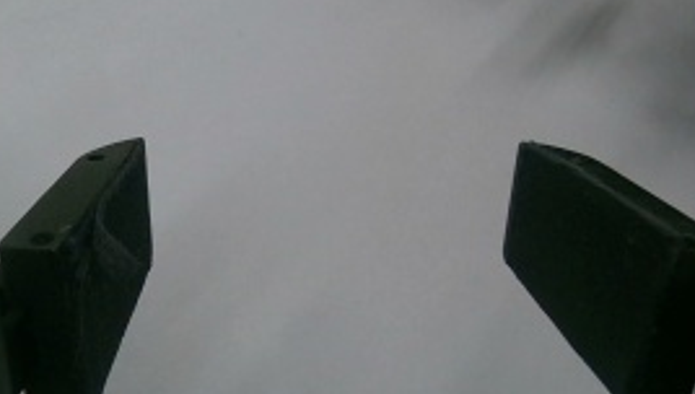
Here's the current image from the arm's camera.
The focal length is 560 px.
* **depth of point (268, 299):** 209 millimeters
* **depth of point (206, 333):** 196 millimeters
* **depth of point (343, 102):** 274 millimeters
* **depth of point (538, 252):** 100 millimeters
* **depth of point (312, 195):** 239 millimeters
